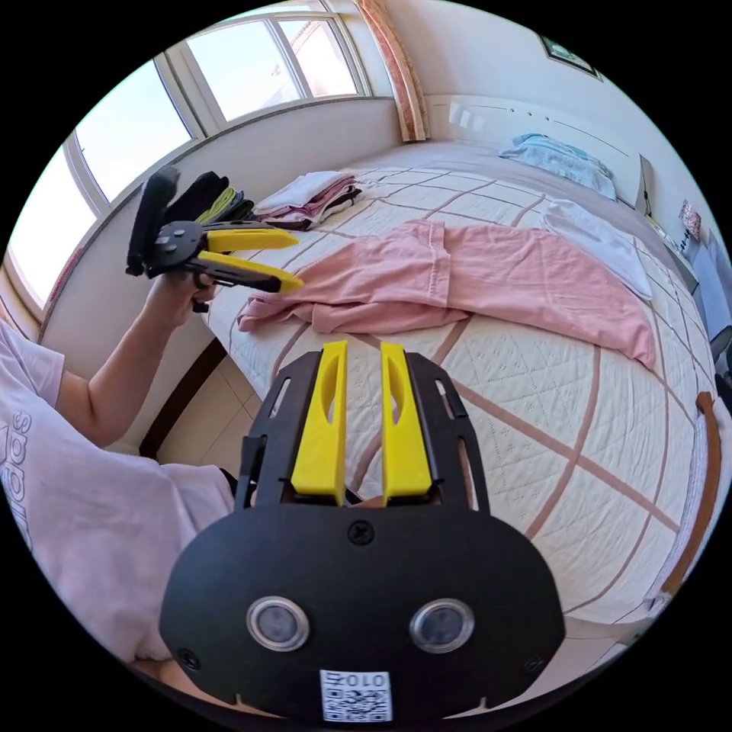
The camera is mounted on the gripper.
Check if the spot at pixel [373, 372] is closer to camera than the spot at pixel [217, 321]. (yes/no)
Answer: Yes.
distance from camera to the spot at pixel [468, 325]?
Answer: 26.7 cm.
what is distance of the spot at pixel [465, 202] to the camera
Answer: 45.9 cm.
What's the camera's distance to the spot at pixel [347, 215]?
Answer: 53.7 cm.
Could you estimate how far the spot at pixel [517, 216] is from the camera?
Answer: 38.8 cm.
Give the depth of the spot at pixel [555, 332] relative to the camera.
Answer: 22.9 cm.
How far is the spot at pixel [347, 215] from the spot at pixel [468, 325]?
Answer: 52.7 cm.
